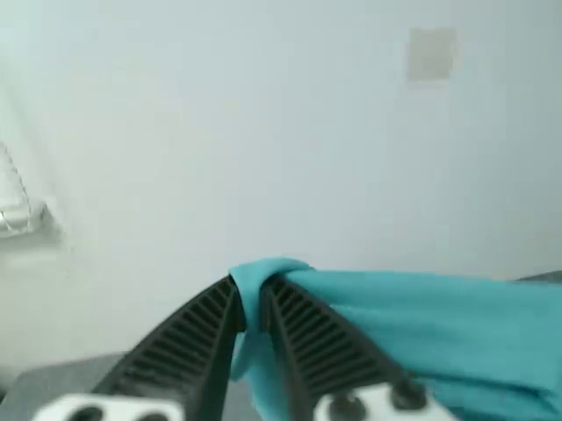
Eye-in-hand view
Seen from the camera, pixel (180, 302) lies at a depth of 620 millimeters.
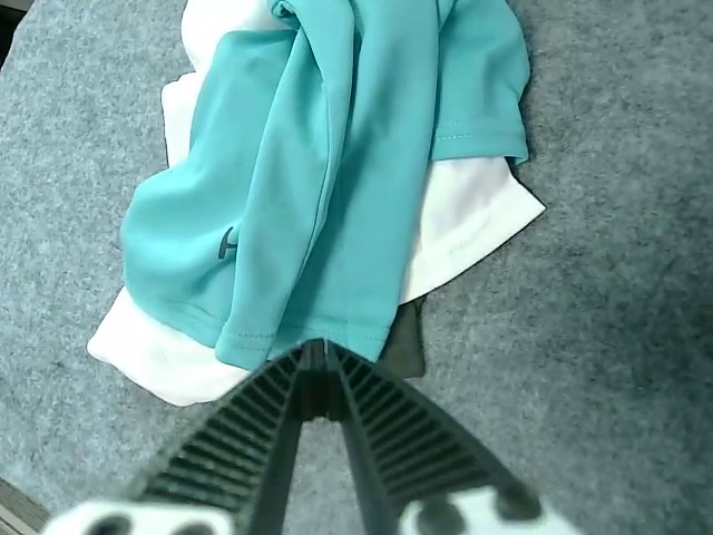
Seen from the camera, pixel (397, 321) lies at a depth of 253 millimeters.
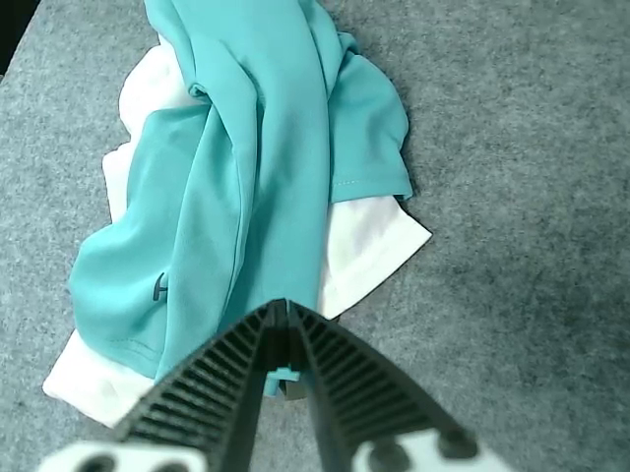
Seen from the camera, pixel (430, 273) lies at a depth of 257 millimeters.
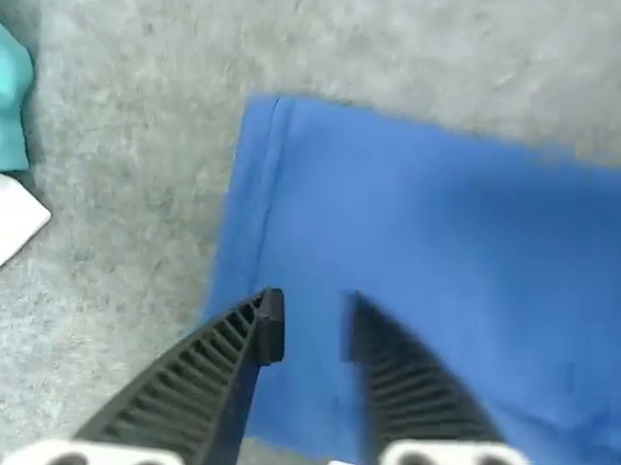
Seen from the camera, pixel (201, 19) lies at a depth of 211 millimeters.
